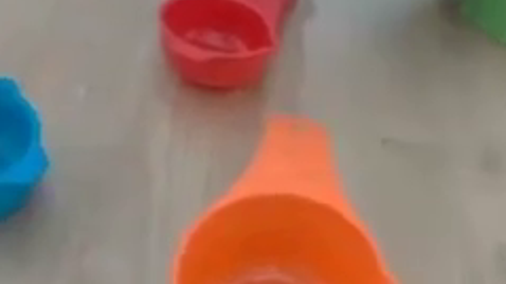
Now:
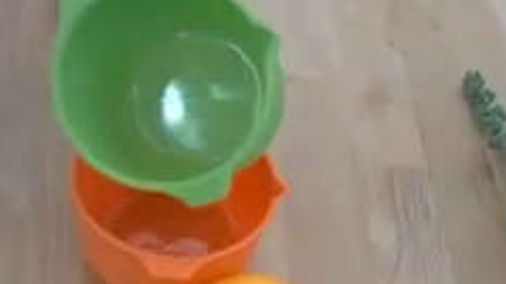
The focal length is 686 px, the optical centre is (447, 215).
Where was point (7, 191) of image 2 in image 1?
[107, 275]
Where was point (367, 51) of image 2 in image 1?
[481, 111]
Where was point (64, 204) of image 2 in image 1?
out of view
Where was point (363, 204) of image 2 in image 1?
out of view
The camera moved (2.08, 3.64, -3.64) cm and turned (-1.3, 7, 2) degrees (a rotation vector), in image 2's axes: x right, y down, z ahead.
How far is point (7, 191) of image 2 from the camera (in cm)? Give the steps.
Same point in image 1: (107, 275)
Lens distortion: too large to triangulate
Depth ≈ 31.3 cm
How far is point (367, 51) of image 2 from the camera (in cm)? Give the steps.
Same point in image 1: (481, 111)
Lens distortion: small
With the camera's turn undone = (481, 111) rotated by (1.3, -7, -2) degrees = (393, 95)
Shift in y = 95 - 51 = 44 px
Pixels from centre = 95 - 215 = -120 px
Depth = (focal length · move down - pixels from centre · move ahead) / shift = (686 · 3.64 - (-120) · (-3.64)) / 44 = (2497.04 - 436.8) / 44 = 2060.24 / 44 = 46.8 cm
